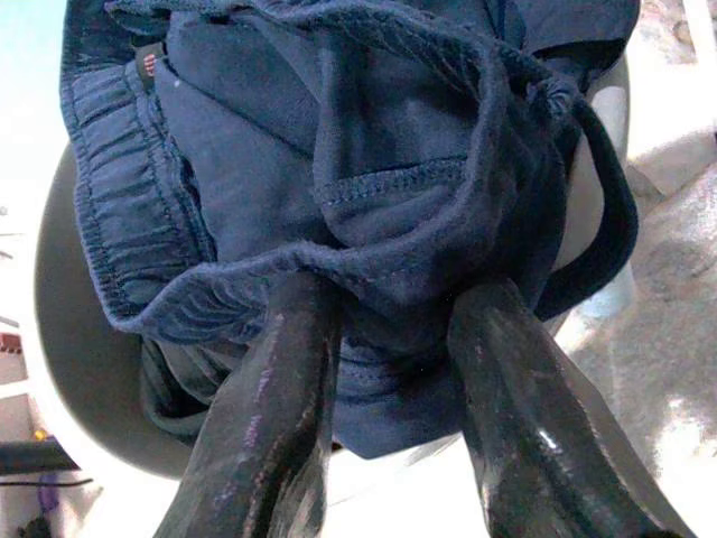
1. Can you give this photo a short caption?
Gripper reaching into a bin of clothes
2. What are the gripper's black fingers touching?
They are touching a dark blue piece of clothing with an elastic band.
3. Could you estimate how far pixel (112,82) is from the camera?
21.1cm
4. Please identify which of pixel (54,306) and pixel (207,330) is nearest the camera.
Pixel (207,330)
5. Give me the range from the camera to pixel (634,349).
58.9cm
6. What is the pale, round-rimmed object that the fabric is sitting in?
It looks like a laundry basket or bin.
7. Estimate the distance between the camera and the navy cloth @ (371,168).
10.9cm
